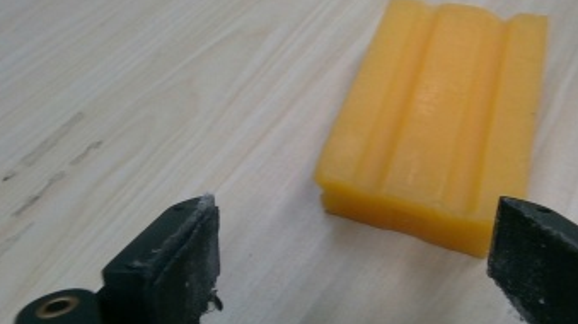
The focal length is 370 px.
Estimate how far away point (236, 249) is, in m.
0.155
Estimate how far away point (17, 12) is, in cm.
26.5
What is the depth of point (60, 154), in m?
0.193
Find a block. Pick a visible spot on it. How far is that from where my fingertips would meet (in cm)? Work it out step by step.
Where the fingertips would meet: pixel (353, 219), depth ≈ 11.4 cm
Block: pixel (427, 154), depth ≈ 13.2 cm
Ahead = object depth - fingertip depth = 13.2 - 11.4 = 1.8 cm
Right of the fingertips ≈ 2.8 cm
Down from the fingertips ≈ -2.2 cm
Distance = √(ahead² + right² + down²) = √(1.8² + 2.8² + (-2.2)²) = 4.0 cm
